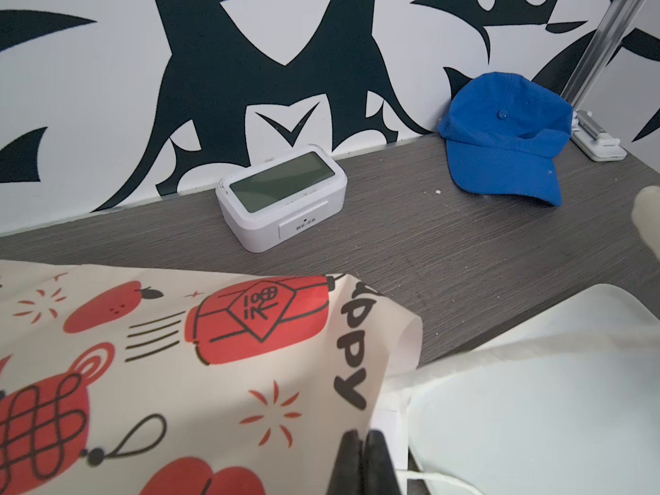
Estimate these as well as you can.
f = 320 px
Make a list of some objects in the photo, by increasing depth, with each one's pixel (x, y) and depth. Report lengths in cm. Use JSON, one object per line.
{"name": "white digital clock", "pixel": [266, 204], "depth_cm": 32.7}
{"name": "blue baseball cap", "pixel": [503, 132], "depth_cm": 52.8}

